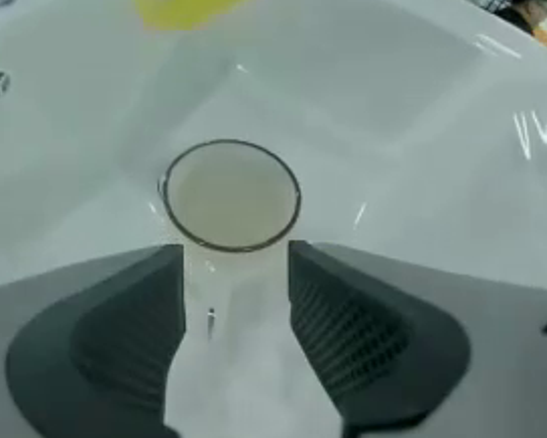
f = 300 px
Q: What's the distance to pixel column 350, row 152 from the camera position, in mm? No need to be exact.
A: about 326 millimeters
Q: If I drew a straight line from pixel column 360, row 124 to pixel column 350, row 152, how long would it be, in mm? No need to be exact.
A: about 35 millimeters
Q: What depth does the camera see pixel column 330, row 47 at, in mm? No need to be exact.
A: about 286 millimeters
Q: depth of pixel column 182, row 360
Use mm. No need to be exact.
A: about 221 millimeters
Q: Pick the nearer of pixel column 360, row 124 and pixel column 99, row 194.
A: pixel column 99, row 194
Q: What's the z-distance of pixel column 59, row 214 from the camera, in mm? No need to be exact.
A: about 213 millimeters
